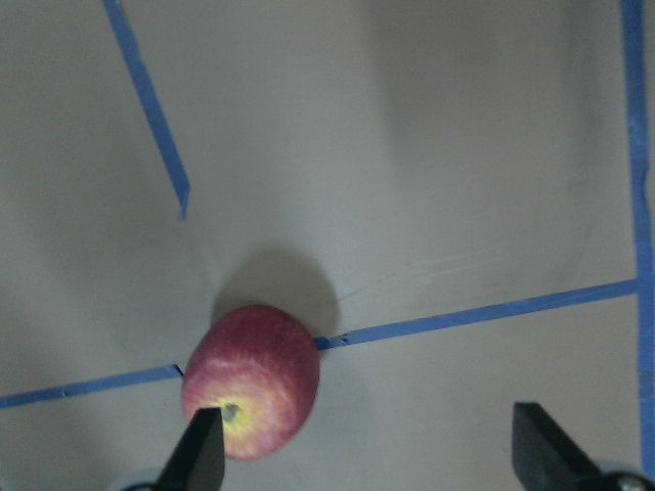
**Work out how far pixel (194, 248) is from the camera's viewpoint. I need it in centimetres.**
28.2

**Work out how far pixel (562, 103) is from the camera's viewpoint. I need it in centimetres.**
23.8

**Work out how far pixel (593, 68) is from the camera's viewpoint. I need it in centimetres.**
23.1

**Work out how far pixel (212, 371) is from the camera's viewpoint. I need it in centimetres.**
24.5

